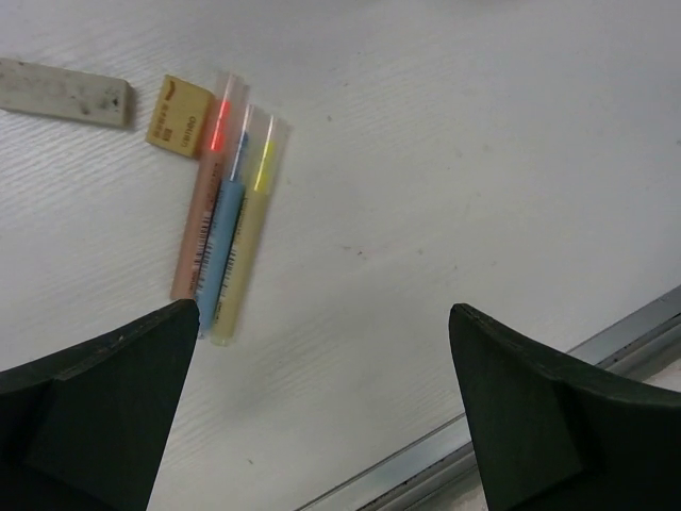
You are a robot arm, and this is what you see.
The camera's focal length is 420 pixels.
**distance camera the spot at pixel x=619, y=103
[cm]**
approx. 25.3 centimeters

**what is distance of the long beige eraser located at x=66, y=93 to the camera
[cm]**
approx. 17.9 centimeters

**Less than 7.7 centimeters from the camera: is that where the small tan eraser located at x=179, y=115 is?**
nope

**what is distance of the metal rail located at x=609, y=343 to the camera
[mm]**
approx. 276 millimeters

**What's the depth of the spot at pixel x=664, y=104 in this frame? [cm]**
approx. 26.0 centimeters

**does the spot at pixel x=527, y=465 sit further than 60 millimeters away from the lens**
yep

